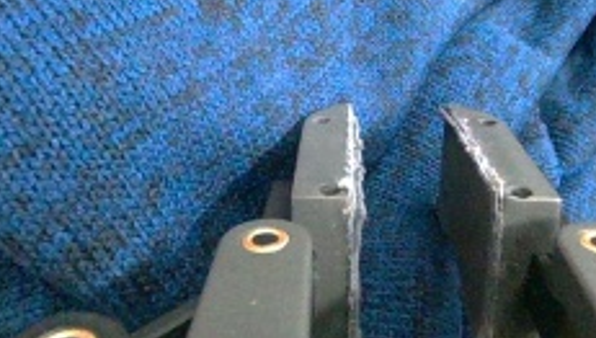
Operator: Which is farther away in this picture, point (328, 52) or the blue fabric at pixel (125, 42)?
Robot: point (328, 52)
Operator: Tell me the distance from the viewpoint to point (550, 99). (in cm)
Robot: 18 centimetres
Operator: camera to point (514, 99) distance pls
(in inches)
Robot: 6 inches
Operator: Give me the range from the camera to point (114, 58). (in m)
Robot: 0.09 metres
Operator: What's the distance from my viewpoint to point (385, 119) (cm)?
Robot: 14 centimetres
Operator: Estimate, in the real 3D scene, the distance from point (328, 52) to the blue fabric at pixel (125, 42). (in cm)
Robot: 6 centimetres
